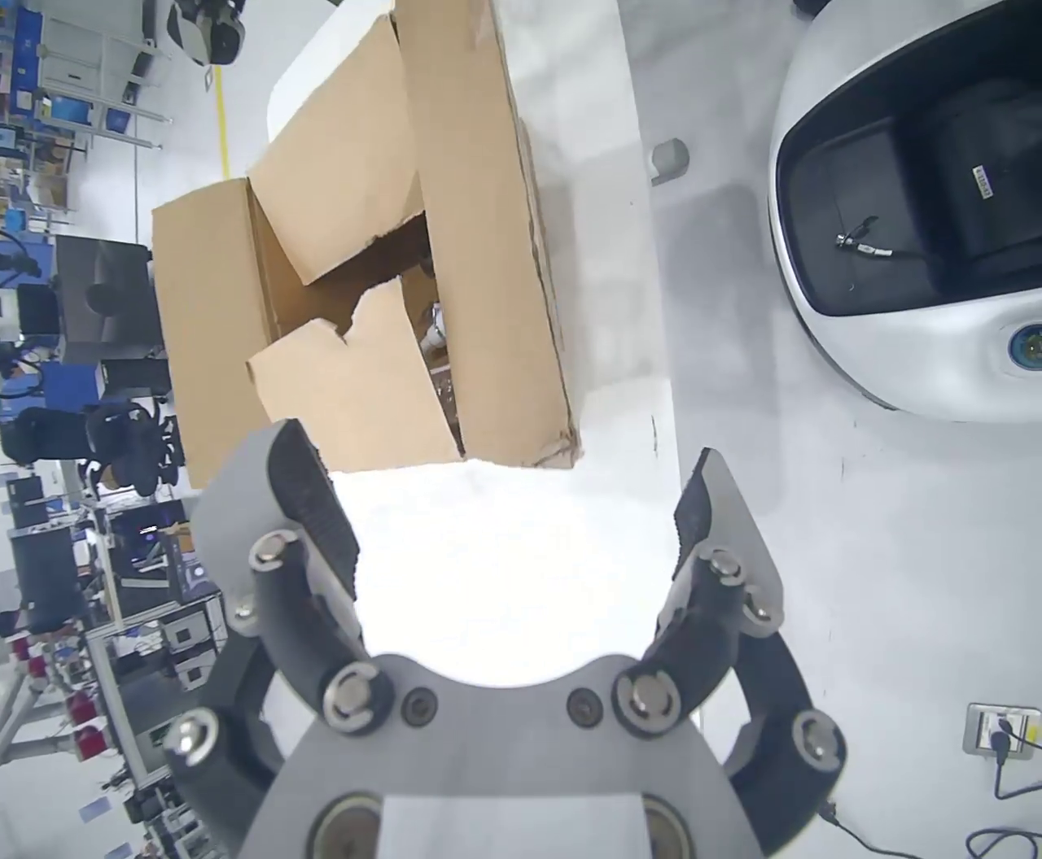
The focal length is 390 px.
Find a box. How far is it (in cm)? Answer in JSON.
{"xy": [287, 308], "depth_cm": 39.6}
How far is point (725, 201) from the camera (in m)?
0.786
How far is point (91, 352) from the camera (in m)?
2.703
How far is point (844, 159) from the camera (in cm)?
48.5
